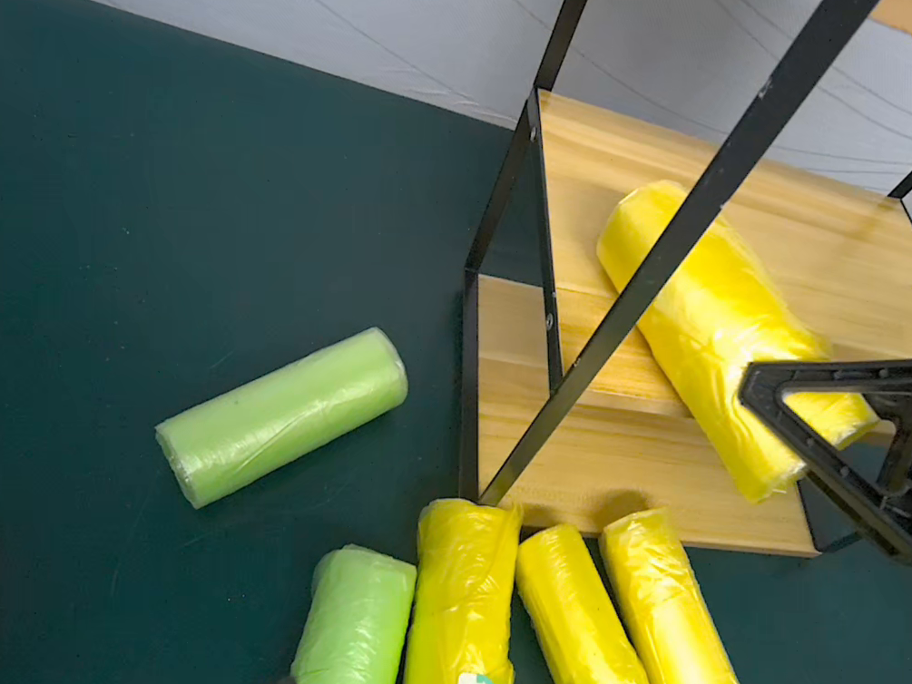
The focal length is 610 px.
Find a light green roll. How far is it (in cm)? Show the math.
Pixel: (231, 439)
Edges: (267, 375), (305, 453)
Size in the image = √((305 - 267)² + (453 - 375)²) = 87 px
Actual size ≈ 4.8 cm
Depth = focal length × actual size / size in the image = 610 × 4.8 / 87 = 33.7 cm
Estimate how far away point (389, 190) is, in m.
0.522
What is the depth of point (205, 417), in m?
0.331
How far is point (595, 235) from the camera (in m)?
0.311
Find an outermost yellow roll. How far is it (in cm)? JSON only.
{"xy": [673, 632], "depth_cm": 35.7}
